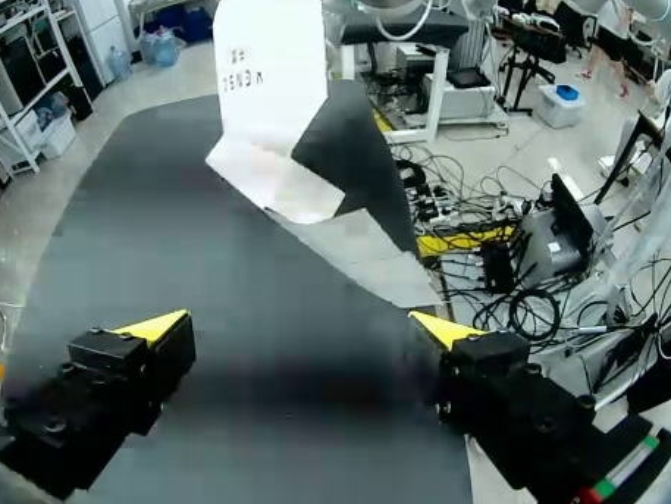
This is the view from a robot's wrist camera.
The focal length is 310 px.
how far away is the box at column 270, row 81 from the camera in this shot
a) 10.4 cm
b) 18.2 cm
b
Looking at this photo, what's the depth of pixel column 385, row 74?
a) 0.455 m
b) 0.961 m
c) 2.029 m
c
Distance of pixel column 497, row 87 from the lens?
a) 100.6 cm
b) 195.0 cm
b
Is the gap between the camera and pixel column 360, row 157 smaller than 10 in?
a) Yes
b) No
b
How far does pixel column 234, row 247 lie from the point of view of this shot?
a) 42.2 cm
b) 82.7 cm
a
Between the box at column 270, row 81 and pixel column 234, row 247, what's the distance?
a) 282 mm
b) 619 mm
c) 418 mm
a
